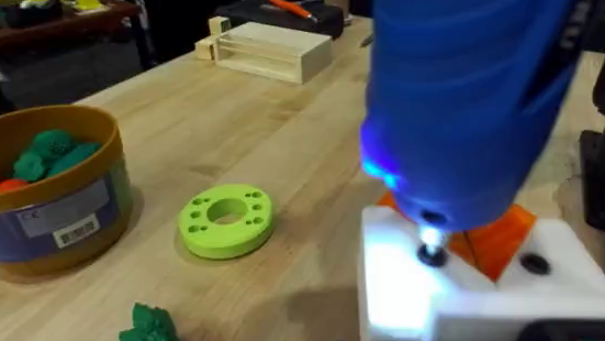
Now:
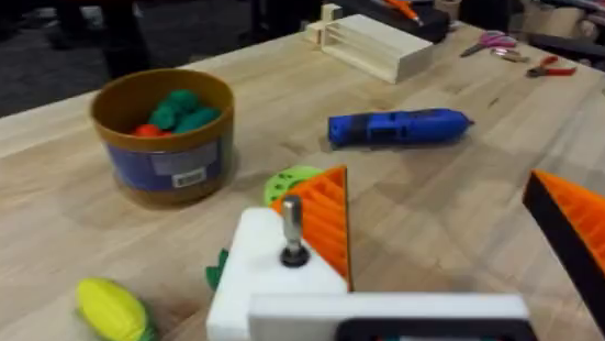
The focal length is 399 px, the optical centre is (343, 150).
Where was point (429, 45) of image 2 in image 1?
[328, 39]
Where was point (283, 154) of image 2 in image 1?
[194, 179]
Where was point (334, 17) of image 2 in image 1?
[223, 28]
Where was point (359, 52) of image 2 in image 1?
[258, 59]
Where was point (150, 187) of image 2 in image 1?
[25, 256]
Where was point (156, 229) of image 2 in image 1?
[45, 305]
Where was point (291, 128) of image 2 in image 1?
[198, 150]
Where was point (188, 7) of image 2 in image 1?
[63, 59]
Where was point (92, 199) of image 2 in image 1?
out of view
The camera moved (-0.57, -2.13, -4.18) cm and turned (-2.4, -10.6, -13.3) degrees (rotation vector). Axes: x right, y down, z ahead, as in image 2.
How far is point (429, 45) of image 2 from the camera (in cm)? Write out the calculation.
Same point in image 1: (328, 39)
Lens distortion: small
Corrected for the turn = (328, 39) rotated by (2.4, 10.6, 13.3) degrees = (431, 27)
Disparity in y = 27 − 45 = -18 px
Pixels from centre = 27 − 150 = -123 px
Depth = (focal length × move down − pixels from centre × move ahead) ÷ disparity = (399 × (-2.13) − (-123) × (-4.18)) ÷ (-18) = (-849.87 − 514.14) ÷ (-18) = -1364.01 ÷ (-18) = 75.8 cm
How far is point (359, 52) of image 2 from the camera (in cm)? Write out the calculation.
Same point in image 1: (258, 59)
Lens distortion: small
Corrected for the turn = (258, 59) rotated by (2.4, 10.6, 13.3) degrees = (357, 34)
Disparity in y = 34 − 52 = -18 px
Pixels from centre = 34 − 150 = -116 px
Depth = (focal length × move down − pixels from centre × move ahead) ÷ disparity = (399 × (-2.13) − (-116) × (-4.18)) ÷ (-18) = (-849.87 − 484.88) ÷ (-18) = -1334.75 ÷ (-18) = 74.2 cm
